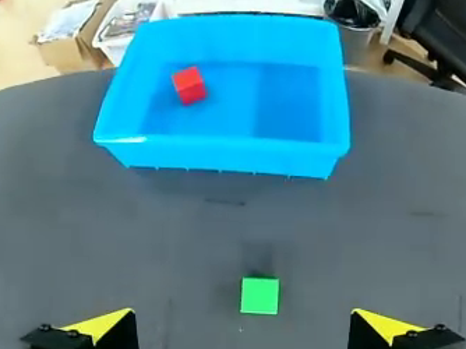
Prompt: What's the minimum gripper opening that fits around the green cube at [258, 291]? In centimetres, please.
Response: 3 cm

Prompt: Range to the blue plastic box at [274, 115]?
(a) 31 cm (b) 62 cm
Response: a

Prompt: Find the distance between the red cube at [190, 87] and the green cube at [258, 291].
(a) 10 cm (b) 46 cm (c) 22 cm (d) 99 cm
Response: c

